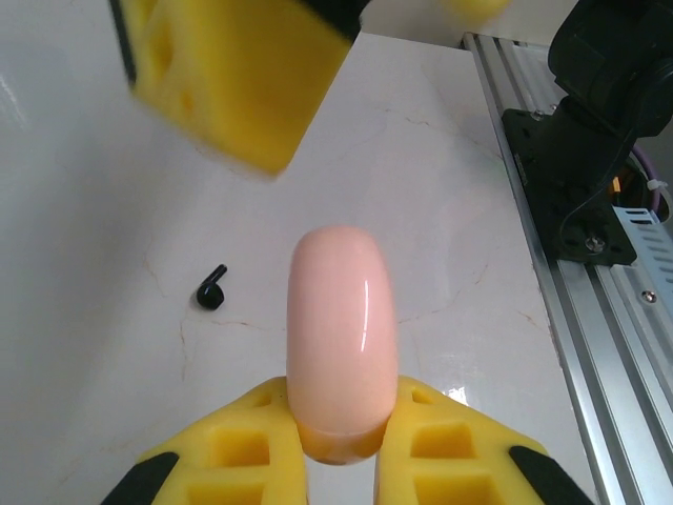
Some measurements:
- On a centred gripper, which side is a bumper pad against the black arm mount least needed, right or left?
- left
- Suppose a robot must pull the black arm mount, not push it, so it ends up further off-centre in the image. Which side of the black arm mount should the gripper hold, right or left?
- right
